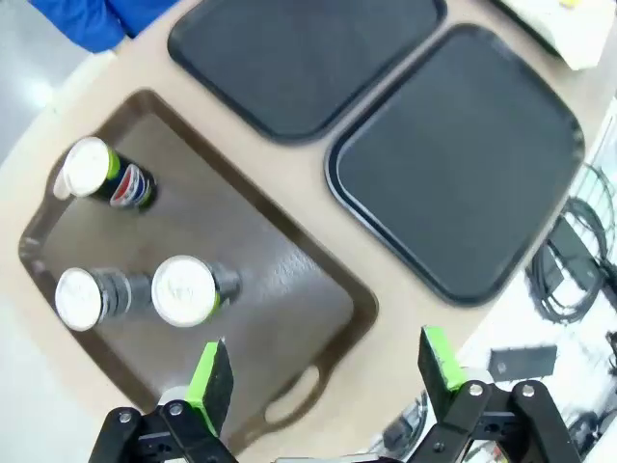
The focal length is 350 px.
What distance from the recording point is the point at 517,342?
518 millimetres

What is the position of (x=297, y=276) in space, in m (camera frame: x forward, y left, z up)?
(0.371, 0.012, -0.043)

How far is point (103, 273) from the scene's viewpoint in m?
0.280

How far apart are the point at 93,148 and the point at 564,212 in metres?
0.719

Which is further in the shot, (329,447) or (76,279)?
(329,447)

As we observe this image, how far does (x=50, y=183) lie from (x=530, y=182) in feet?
2.016

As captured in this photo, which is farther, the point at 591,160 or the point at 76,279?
the point at 591,160

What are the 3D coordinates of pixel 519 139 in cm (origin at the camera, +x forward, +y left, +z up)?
(38.5, -27.4, 12.6)

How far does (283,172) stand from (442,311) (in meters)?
0.238

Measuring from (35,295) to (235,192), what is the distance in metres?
0.319

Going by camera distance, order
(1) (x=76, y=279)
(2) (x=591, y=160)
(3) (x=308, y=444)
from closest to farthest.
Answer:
1. (1) (x=76, y=279)
2. (3) (x=308, y=444)
3. (2) (x=591, y=160)

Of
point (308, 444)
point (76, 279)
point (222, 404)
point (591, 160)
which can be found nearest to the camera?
point (222, 404)

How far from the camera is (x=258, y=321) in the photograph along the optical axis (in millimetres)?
368

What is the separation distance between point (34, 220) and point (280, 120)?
0.345m

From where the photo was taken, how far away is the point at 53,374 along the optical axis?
36.2cm

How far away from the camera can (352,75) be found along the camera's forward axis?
38.6cm

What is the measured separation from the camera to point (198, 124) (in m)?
0.383

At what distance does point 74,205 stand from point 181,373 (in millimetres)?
248

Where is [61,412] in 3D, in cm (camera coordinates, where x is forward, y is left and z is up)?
(36.0, 35.0, -24.9)

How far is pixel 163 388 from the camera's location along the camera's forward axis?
36.3cm

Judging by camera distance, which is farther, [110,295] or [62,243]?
[62,243]

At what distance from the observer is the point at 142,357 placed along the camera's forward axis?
1.196 ft

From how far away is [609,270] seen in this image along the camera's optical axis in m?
0.507
